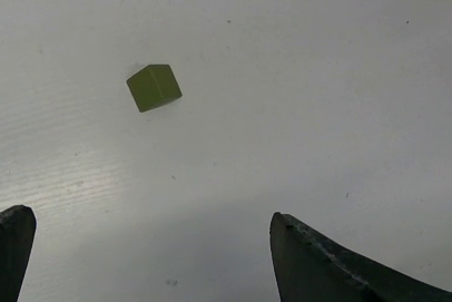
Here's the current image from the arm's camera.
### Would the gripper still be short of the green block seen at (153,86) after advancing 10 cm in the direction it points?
Yes.

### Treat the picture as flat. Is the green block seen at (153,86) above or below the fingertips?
Above.

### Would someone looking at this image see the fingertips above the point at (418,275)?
Yes.

